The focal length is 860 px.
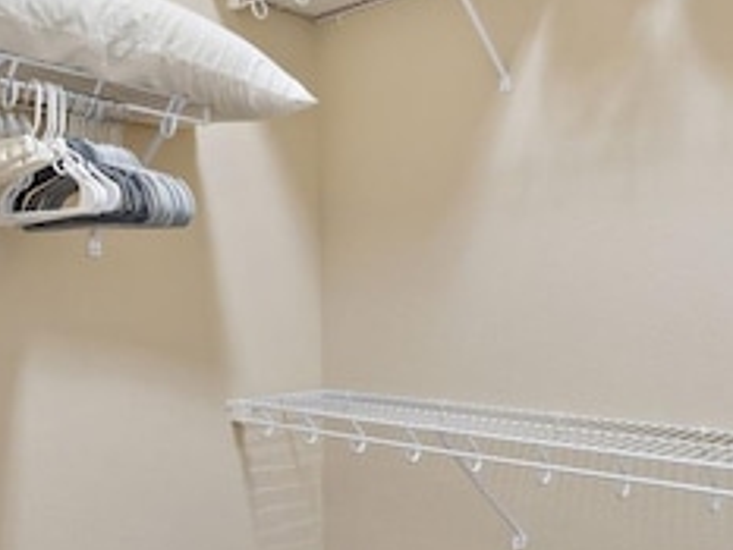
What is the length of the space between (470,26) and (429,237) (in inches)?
17.3

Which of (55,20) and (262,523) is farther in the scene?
(262,523)

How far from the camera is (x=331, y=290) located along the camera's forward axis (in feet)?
6.92

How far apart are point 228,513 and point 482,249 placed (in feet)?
2.66

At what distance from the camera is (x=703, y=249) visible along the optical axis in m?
1.53

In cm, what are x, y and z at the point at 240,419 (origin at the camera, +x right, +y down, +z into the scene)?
(-28, 33, 190)

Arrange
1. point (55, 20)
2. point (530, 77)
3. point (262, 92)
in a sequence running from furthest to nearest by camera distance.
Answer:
point (530, 77), point (262, 92), point (55, 20)

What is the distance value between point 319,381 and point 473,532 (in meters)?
0.55

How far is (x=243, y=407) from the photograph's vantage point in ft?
6.19

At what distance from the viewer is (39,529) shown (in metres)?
1.53

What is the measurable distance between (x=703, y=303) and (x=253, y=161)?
1.01m

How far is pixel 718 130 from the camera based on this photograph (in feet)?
5.02

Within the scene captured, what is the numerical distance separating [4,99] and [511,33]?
99cm

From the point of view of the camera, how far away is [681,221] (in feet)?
5.12

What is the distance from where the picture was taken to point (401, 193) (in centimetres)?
199

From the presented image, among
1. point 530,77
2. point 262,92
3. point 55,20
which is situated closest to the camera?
point 55,20

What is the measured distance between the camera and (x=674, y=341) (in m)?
1.55

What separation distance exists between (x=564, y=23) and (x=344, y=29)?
580mm

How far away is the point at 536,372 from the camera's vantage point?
1733mm

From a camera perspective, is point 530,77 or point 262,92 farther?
point 530,77

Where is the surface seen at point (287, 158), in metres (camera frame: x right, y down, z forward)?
(-0.18, -0.26, 2.06)

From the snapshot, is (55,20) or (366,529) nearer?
(55,20)

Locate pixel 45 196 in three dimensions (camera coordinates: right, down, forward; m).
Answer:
(-0.47, -0.11, 1.30)
